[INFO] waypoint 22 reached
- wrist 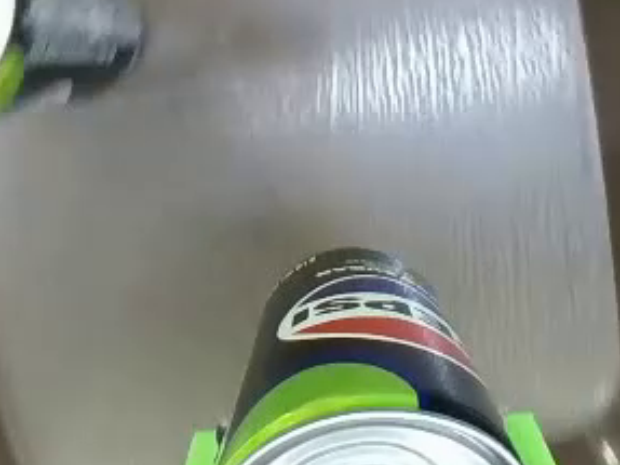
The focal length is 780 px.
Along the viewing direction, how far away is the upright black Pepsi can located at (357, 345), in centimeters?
Estimated at 13.3 cm.

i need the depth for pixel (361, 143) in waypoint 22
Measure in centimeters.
Around 27.2 cm.

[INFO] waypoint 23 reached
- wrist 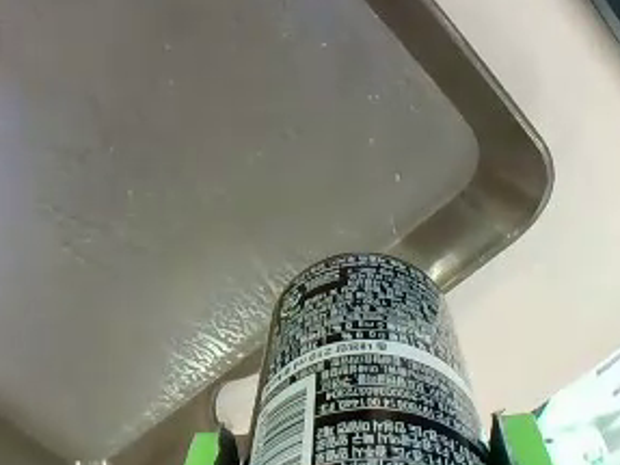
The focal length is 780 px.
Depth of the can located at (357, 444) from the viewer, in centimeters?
Roughly 12.0 cm.

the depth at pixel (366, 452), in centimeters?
Pixel (366, 452) sits about 11.7 cm away.

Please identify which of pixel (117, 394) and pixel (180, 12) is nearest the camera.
It's pixel (180, 12).

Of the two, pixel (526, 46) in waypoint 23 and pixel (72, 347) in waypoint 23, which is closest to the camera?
I'd say pixel (526, 46) in waypoint 23.

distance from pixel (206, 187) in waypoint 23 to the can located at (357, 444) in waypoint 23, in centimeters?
Around 19.3 cm.

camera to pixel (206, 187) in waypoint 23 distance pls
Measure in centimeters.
Looks like 30.0 cm.

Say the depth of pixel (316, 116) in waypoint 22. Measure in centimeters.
Estimated at 27.0 cm.

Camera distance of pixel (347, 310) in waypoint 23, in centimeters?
It's roughly 16.3 cm from the lens.

